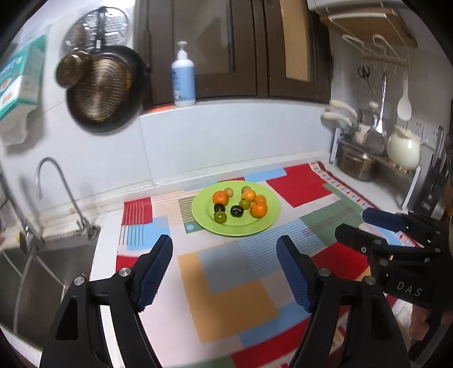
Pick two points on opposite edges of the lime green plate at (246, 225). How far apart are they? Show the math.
Physical size: about 21.7 cm
Opposite edges: (191, 208), (279, 208)
Size in pixels = 279 - 191 = 88 px
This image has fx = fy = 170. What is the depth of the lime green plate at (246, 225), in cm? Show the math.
Depth = focal length * physical size / size in pixels = 170 * 21.7 / 88 = 41.9 cm
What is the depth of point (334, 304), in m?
0.049
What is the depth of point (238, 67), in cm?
44.5
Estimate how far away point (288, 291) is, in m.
0.246
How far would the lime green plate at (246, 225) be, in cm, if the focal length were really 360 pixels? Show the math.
Depth = focal length * physical size / size in pixels = 360 * 21.7 / 88 = 88.8 cm
